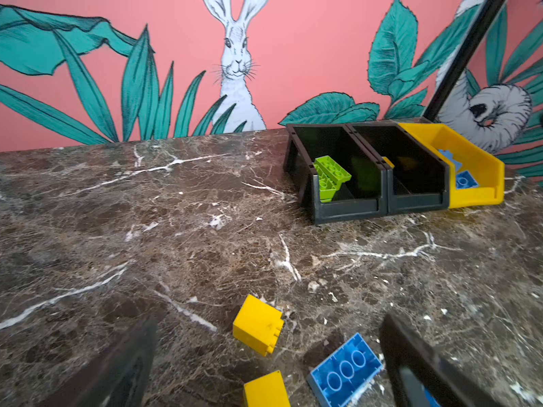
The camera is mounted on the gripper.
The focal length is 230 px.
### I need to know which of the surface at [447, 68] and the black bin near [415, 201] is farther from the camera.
The surface at [447, 68].

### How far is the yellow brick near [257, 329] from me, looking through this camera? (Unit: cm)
Looks like 22.0 cm.

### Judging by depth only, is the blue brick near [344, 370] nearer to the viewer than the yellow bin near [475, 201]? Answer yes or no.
yes

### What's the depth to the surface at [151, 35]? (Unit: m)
That's 0.392 m.

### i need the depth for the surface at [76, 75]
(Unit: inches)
I'd say 15.2 in.

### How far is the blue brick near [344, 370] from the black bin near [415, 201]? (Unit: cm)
I get 26.4 cm.

